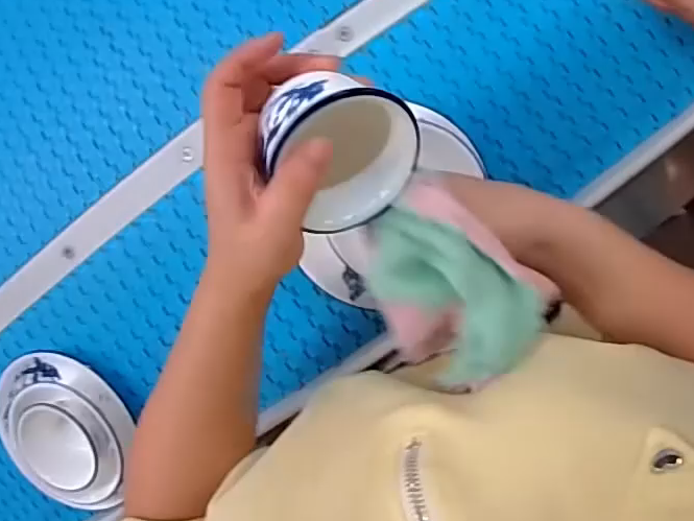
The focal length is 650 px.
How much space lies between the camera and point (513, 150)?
47.8 cm

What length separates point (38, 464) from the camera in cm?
50.1

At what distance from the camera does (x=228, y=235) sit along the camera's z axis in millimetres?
306

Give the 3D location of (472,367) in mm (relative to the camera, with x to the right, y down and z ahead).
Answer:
(61, 54, 318)

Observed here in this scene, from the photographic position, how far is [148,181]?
1.671 feet

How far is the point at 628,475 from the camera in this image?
0.216m

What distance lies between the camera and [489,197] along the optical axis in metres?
0.325

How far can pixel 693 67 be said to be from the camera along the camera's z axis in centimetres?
45.5

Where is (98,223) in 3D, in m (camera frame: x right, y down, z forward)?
(-0.212, -0.025, 0.521)

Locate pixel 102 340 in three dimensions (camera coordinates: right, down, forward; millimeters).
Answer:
(-217, 76, 542)

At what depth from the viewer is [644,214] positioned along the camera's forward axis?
519 mm

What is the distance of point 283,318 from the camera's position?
516 millimetres
